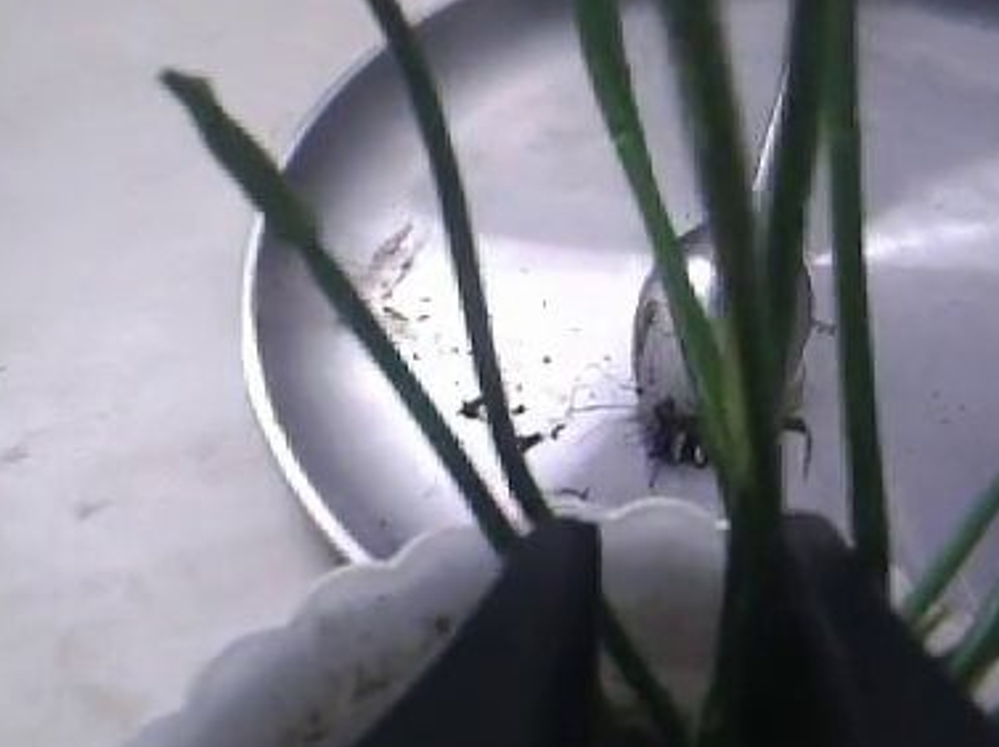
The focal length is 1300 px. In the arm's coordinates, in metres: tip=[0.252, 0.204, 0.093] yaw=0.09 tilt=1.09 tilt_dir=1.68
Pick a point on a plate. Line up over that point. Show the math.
Plate: at (981, 213)
Spot straight below the gripper: below the picture
Gap right in the picture ≈ 0.072 m
Gap up in the picture ≈ 0.167 m
Picture right, in the arm's axes = (cos(yaw), sin(yaw)) = (cos(0.09), sin(0.09)) = (0.996, 0.090)
Picture up, in the arm's axes = (-sin(yaw), cos(yaw)) = (-0.090, 0.996)
Move = gap right · picture right + gap up · picture up = 0.072 · (0.996, 0.090) + 0.167 · (-0.090, 0.996) = (0.057, 0.173) m
New position = tip + move = (0.252, 0.204) + (0.057, 0.173) = (0.309, 0.377) m
Length of the move = √(0.057² + 0.173²) = 0.182 m
Lined up already (within 0.02 m)? 0.182 ≥ 0.02, so no
